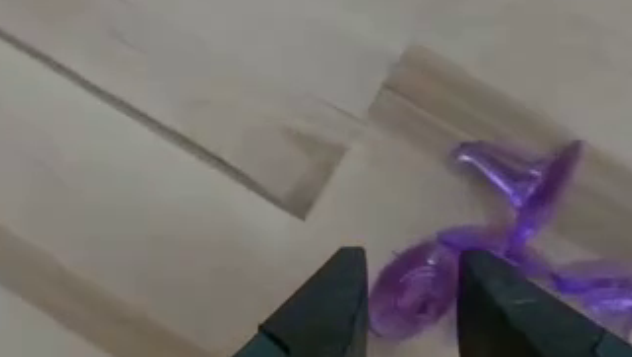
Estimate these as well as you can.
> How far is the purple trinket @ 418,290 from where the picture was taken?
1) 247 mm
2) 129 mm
2
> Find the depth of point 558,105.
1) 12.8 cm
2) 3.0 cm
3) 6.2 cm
1
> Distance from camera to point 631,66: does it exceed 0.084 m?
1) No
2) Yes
2
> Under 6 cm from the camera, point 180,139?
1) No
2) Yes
1
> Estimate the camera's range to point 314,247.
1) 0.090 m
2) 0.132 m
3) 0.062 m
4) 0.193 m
2
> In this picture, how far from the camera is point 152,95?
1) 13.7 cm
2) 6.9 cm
1
